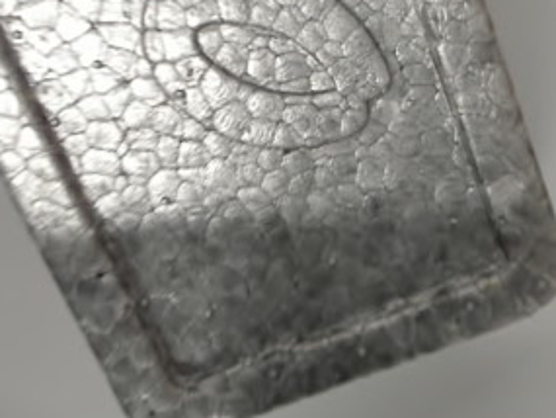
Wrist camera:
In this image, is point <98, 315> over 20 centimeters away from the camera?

no

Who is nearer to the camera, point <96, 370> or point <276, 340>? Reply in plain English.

When point <96, 370> and point <276, 340> are compared by distance to the camera, the closer is point <276, 340>.

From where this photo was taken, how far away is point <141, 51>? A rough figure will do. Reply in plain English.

Point <141, 51> is at a depth of 10 centimeters.

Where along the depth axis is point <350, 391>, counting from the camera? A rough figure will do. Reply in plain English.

The z-distance from the camera to point <350, 391> is 14 centimeters.

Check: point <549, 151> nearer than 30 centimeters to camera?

yes

